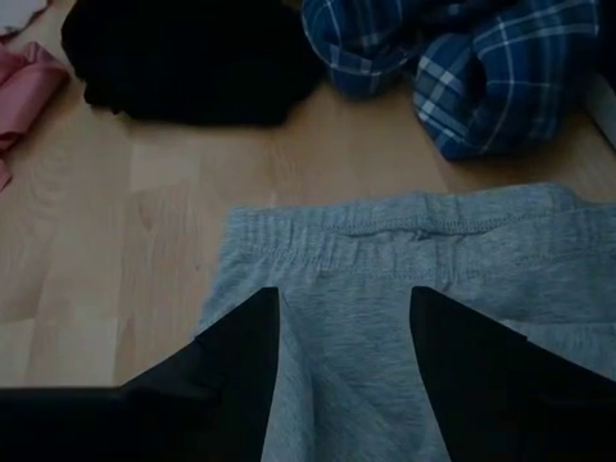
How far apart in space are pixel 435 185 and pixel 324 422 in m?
0.13

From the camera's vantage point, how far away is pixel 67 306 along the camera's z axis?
0.20 metres

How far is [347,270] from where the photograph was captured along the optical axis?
0.20 metres

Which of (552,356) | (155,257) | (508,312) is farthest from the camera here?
(155,257)

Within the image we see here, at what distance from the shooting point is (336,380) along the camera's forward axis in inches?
6.67

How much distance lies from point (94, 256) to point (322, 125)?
0.15 metres

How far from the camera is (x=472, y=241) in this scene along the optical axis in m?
0.20

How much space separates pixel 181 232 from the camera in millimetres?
221

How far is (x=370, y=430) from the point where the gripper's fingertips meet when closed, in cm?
8.0

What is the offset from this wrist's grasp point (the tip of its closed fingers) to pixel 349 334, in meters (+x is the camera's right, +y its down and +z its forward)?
(0.009, 0.026, 0.071)

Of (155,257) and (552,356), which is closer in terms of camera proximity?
(552,356)

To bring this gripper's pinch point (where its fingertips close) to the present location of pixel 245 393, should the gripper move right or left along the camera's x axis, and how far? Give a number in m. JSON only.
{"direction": "left", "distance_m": 0.020}

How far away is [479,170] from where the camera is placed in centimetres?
22.1

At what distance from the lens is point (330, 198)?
222 mm

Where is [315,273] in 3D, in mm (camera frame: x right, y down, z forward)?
(3, 20, 198)

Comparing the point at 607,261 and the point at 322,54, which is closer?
the point at 607,261

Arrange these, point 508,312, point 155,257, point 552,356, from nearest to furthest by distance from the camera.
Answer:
point 552,356 < point 508,312 < point 155,257

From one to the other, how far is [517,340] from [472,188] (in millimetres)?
155

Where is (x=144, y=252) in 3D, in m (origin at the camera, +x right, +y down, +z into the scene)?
(-0.086, 0.011, 0.217)

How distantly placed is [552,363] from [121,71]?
281 millimetres

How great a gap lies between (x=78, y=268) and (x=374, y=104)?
0.630ft

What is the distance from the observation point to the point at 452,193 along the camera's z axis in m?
0.22

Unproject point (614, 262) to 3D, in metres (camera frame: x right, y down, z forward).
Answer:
(0.131, 0.013, 0.178)

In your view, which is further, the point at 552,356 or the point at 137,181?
the point at 137,181

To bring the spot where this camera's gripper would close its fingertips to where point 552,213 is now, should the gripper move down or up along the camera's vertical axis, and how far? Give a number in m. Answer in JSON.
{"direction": "up", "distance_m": 0.027}

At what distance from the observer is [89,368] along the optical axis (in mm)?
186

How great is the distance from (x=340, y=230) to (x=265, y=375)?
131 millimetres
